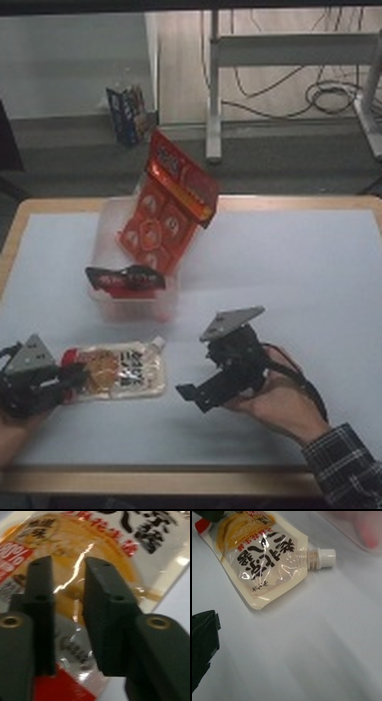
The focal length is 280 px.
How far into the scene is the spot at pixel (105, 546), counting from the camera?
0.137 meters
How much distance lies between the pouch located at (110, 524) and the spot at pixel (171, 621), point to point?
0.079 meters
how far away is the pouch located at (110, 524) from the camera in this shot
0.144 meters
